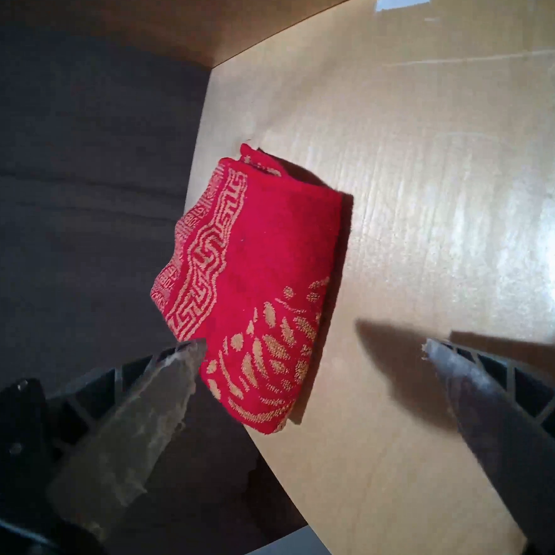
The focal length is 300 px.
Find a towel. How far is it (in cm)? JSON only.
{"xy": [255, 282], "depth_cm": 20.0}
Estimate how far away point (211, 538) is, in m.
1.555
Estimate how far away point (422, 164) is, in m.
0.152
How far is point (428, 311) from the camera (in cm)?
14.6
